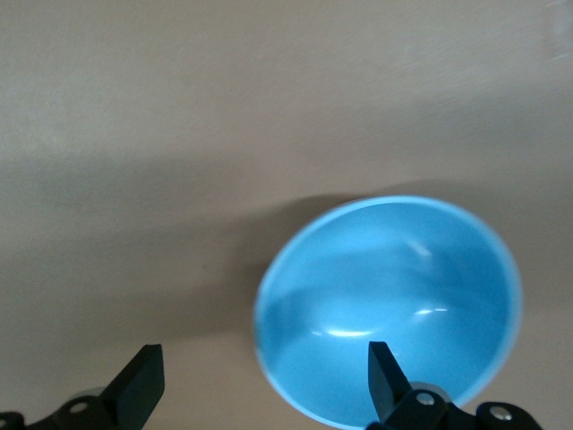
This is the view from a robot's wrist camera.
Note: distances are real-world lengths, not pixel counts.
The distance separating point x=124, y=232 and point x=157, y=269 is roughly 0.030 m.
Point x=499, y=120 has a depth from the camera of 0.203 m.
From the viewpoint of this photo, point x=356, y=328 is 0.223 m away.
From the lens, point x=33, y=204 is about 0.205 m away.
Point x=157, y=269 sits 0.218 m from the camera.
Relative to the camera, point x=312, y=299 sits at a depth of 0.213 m.
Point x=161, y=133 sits 0.197 m from the camera.
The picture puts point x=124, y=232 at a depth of 0.212 m.
